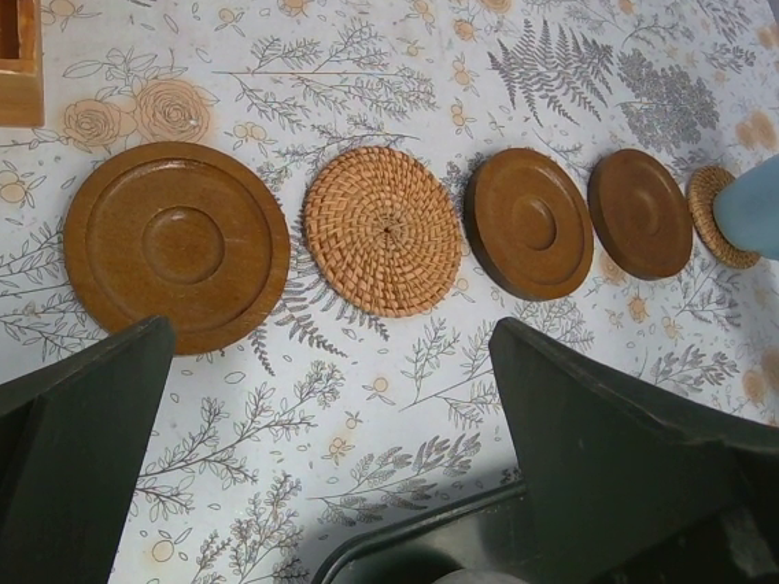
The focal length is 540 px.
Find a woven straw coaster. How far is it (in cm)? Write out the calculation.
Position in the image: (384, 235)
Edge pixels: (344, 154), (423, 311)
Apparent size = √((423 - 344)² + (311 - 154)²) = 176 px
True size ≈ 10.6 cm
Depth = focal length · true size / apparent size = 540 · 10.6 / 176 = 32.5 cm
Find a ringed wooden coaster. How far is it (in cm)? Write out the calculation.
Position in the image: (639, 214)
Edge pixels: (610, 155), (671, 276)
Apparent size = √((671 - 610)² + (276 - 155)²) = 136 px
True size ≈ 10.7 cm
Depth = focal length · true size / apparent size = 540 · 10.7 / 136 = 42.5 cm
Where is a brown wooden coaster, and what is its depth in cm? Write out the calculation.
Position in the image: (177, 233)
Edge pixels: (69, 210), (284, 280)
Apparent size = √((284 - 69)² + (280 - 210)²) = 226 px
True size ≈ 10.7 cm
Depth = focal length · true size / apparent size = 540 · 10.7 / 226 = 25.6 cm
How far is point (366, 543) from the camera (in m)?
0.250
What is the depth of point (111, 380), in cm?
11.2
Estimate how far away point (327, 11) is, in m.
0.351
